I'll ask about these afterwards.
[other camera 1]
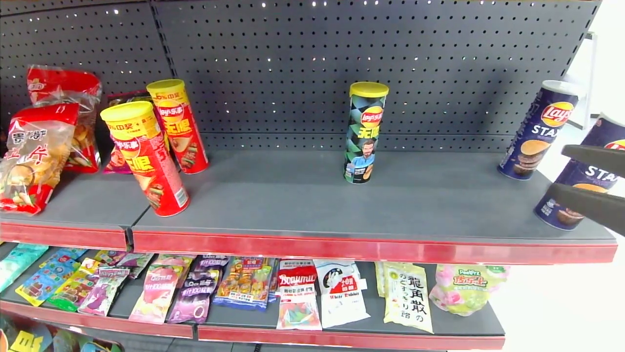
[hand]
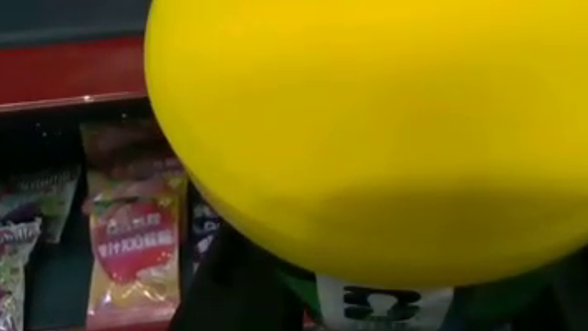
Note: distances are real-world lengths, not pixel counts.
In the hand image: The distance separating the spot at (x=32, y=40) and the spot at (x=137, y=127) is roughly 469 millimeters.
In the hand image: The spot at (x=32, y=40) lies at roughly 362 millimeters from the camera.
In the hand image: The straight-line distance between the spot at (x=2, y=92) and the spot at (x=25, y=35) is 41 millimeters.
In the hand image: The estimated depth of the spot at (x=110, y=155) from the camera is 811 millimeters.
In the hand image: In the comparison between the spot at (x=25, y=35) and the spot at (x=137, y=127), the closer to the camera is the spot at (x=25, y=35).
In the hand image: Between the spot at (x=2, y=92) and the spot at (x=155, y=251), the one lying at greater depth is the spot at (x=155, y=251).
